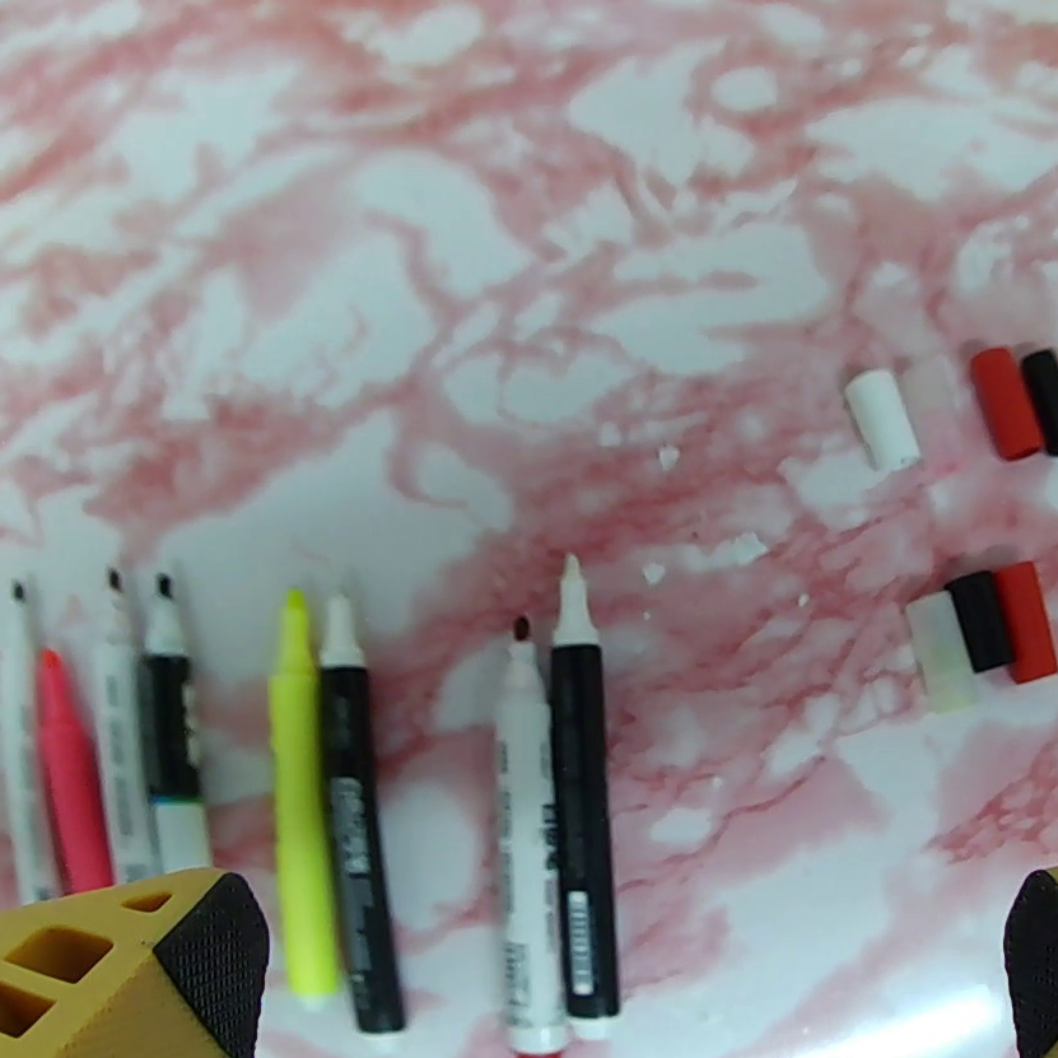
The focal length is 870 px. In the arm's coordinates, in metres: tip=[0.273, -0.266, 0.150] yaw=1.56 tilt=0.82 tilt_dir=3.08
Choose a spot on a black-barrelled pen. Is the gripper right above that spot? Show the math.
Black-barrelled pen: pixel (581, 810)
Going straight down, the gripper lands at: (558, 850)
Error right in the picture: about 0.006 m
Error up in the picture: about 0.011 m
Picture right, in the arm's axes = (cos(yaw), sin(yaw)) = (cos(1.56), sin(1.56)) = (0.011, 1.000)
Picture up, in the arm's axes = (-sin(yaw), cos(yaw)) = (-1.000, 0.011)
Move = error right * picture right + error up * picture up = 0.006 * (0.011, 1.000) + 0.011 * (-1.000, 0.011) = (-0.011, 0.006) m
New position = tip + move = (0.273, -0.266) + (-0.011, 0.006) = (0.262, -0.260) m
Distance to move = sqrt((-0.011)^2 + 0.006^2) = 0.013 m
Lined up (within 0.02 m)? 0.013 < 0.02, so yes
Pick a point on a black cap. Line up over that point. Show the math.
Black cap: pixel (978, 621)
Going straight down, the gripper lands at: (558, 850)
Error right in the picture: about 0.127 m
Error up in the picture: about 0.062 m
Picture right, in the arm's axes = (cos(yaw), sin(yaw)) = (cos(1.56), sin(1.56)) = (0.011, 1.000)
Picture up, in the arm's axes = (-sin(yaw), cos(yaw)) = (-1.000, 0.011)
Move = error right * picture right + error up * picture up = 0.127 * (0.011, 1.000) + 0.062 * (-1.000, 0.011) = (-0.061, 0.128) m
New position = tip + move = (0.273, -0.266) + (-0.061, 0.128) = (0.212, -0.138) m
Distance to move = sqrt((-0.061)^2 + 0.128^2) = 0.142 m
Lined up already (within 0.02 m)? 0.142 >= 0.02, so no
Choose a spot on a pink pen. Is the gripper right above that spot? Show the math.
Pink pen: pixel (77, 782)
Going straight down, the gripper lands at: (558, 850)
Error right in the picture: about -0.147 m
Error up in the picture: about 0.006 m
Picture right, in the arm's axes = (cos(yaw), sin(yaw)) = (cos(1.56), sin(1.56)) = (0.011, 1.000)
Picture up, in the arm's axes = (-sin(yaw), cos(yaw)) = (-1.000, 0.011)
Move = error right * picture right + error up * picture up = -0.147 * (0.011, 1.000) + 0.006 * (-1.000, 0.011) = (-0.008, -0.147) m
New position = tip + move = (0.273, -0.266) + (-0.008, -0.147) = (0.265, -0.413) m
Distance to move = sqrt((-0.008)^2 + (-0.147)^2) = 0.147 m
Lined up (within 0.02 m)? 0.147 >= 0.02, so no
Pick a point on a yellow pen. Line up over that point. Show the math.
Yellow pen: pixel (301, 797)
Going straight down, the gripper lands at: (558, 850)
Error right in the picture: about -0.071 m
Error up in the picture: about 0.011 m
Picture right, in the arm's axes = (cos(yaw), sin(yaw)) = (cos(1.56), sin(1.56)) = (0.011, 1.000)
Picture up, in the arm's axes = (-sin(yaw), cos(yaw)) = (-1.000, 0.011)
Move = error right * picture right + error up * picture up = -0.071 * (0.011, 1.000) + 0.011 * (-1.000, 0.011) = (-0.012, -0.071) m
New position = tip + move = (0.273, -0.266) + (-0.012, -0.071) = (0.261, -0.337) m
Distance to move = sqrt((-0.012)^2 + (-0.071)^2) = 0.072 m
Lined up already (within 0.02 m)? 0.072 >= 0.02, so no
